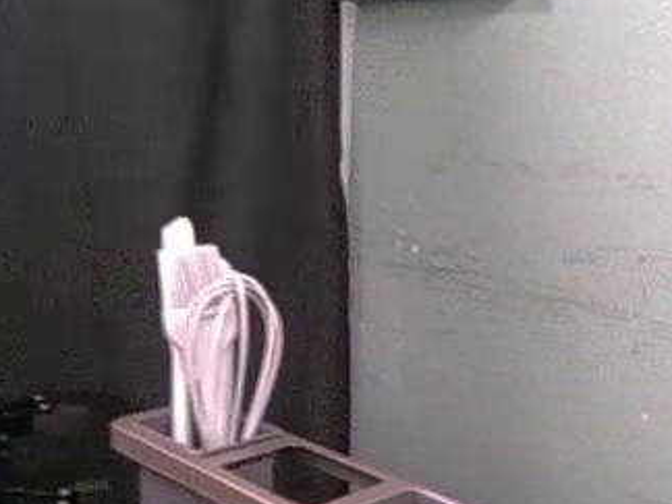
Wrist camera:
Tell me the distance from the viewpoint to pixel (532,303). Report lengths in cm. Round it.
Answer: Close to 88 cm.
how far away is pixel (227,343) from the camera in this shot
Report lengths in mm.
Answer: Close to 408 mm.
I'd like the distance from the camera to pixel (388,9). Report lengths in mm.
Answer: Approximately 980 mm.
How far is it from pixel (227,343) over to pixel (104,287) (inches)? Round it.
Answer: Just about 23 in.
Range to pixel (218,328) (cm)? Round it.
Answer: I'd estimate 40 cm.
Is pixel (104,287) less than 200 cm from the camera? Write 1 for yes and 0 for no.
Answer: 1
